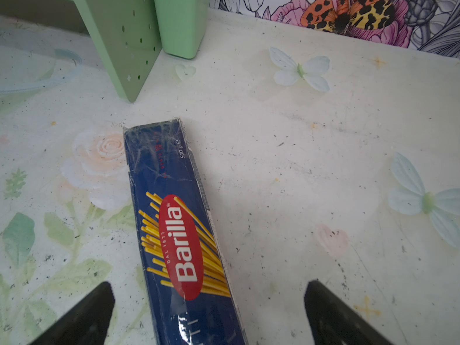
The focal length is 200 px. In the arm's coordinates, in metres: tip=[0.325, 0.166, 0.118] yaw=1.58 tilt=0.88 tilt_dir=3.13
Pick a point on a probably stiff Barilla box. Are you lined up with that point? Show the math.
Probably stiff Barilla box: at (194, 312)
Spot straight below the gripper: (205, 283)
Offset right in the image: about -0.007 m
Offset up in the image: about -0.018 m
Image right, in the arm's axes = (cos(yaw), sin(yaw)) = (cos(1.58), sin(1.58)) = (-0.009, 1.000)
Image up, in the arm's axes = (-sin(yaw), cos(yaw)) = (-1.000, -0.009)
Move = offset right * image right + offset up * image up = -0.007 * (-0.009, 1.000) + (-0.018) * (-1.000, -0.009) = (0.018, -0.007) m
New position = tip + move = (0.325, 0.166) + (0.018, -0.007) = (0.343, 0.159) m
Length of the move = sqrt(0.018^2 + (-0.007)^2) = 0.019 m
Lined up (within 0.02 m)? 0.019 < 0.02, so yes
